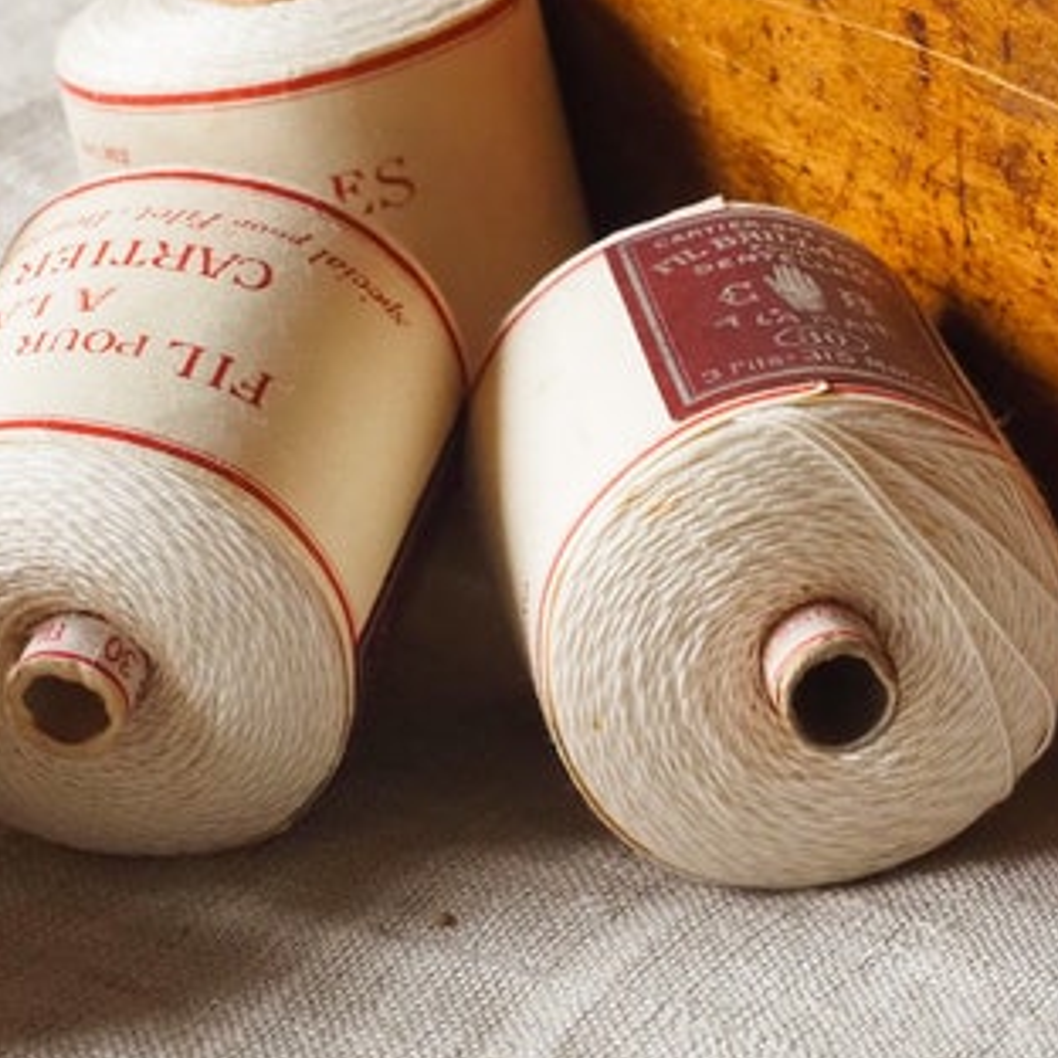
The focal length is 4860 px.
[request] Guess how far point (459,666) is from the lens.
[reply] Maybe 54.5 centimetres.
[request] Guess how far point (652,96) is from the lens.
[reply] About 56.6 centimetres.
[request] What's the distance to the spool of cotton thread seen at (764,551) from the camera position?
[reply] Maybe 48.4 centimetres.
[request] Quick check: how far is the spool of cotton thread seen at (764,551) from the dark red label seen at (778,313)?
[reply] Best guess: 2.8 centimetres.
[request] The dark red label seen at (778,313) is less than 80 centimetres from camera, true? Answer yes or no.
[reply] yes
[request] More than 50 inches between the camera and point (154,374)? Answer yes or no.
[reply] no
